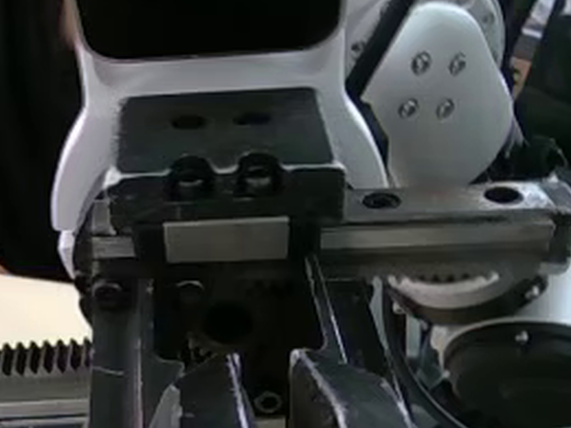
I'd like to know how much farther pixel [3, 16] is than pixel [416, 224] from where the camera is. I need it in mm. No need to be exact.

approx. 781 millimeters

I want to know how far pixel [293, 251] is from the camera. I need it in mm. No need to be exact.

approx. 134 millimeters

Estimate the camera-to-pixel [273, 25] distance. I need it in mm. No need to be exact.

approx. 153 millimeters

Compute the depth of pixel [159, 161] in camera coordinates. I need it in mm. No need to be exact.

approx. 139 millimeters

